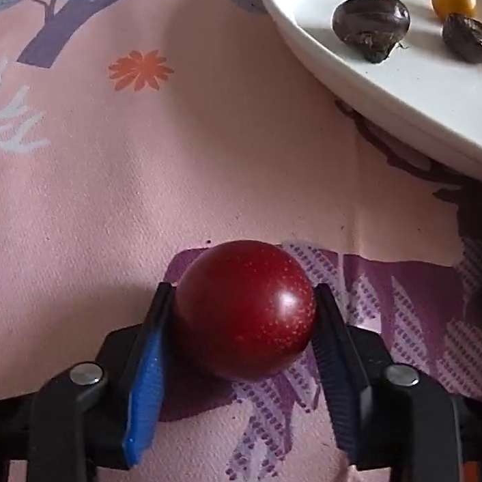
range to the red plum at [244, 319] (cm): 9.7
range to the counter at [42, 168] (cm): 15.6
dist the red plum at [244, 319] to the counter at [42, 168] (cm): 10.7
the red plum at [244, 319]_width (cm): 3.7
